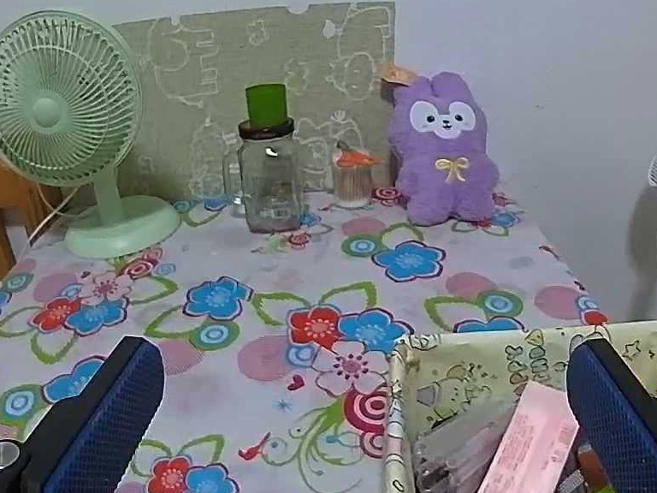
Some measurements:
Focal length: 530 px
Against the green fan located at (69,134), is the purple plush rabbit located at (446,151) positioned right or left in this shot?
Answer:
Right.
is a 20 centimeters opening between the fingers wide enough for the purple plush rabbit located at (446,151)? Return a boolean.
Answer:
True
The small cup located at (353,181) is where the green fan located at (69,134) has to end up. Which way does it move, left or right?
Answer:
Right.
